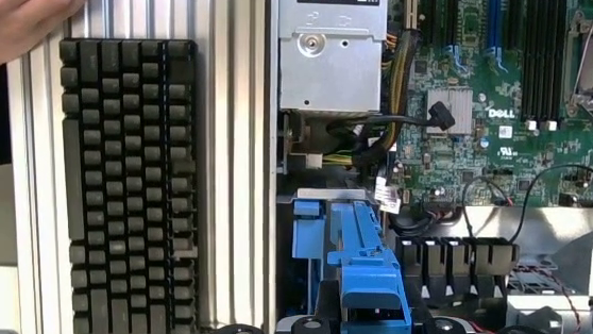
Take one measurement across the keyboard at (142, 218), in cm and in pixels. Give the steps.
True size ~ 12.0 cm
Opposite edges: (69, 219), (195, 218)
Apparent size = sqrt((195 - 69)**2 + (219 - 218)**2) = 126 px
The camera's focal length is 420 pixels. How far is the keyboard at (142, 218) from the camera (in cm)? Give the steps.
Distance from the camera = focal length * true size / apparent size = 420 * 12.0 / 126 = 40.0 cm
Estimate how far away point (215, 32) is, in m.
0.415
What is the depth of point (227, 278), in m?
0.434
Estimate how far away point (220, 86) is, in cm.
41.9
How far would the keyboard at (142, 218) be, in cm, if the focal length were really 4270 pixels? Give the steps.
Distance from the camera = focal length * true size / apparent size = 4270 * 12.0 / 126 = 406.7 cm
